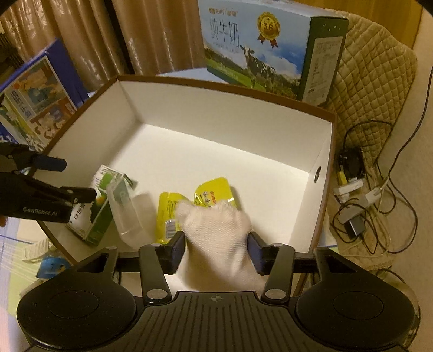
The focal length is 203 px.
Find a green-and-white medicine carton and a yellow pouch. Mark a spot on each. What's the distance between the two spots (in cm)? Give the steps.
Green-and-white medicine carton: at (91, 216), depth ~ 25.3 cm
Yellow pouch: at (213, 192), depth ~ 26.2 cm
Gap across the image ~ 18.3 cm
Depth gap = 26.2 - 25.3 = 0.9 cm
Straight-line distance = sqrt(gap across the image**2 + depth gap**2) = sqrt(18.3**2 + 0.9**2) = 18.3 cm
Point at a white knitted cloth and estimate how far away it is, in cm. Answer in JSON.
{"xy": [216, 238], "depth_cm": 12.2}
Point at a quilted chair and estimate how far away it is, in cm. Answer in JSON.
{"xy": [373, 80], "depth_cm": 38.8}
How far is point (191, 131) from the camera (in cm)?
33.9
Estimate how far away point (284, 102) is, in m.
0.209
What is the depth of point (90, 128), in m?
0.281
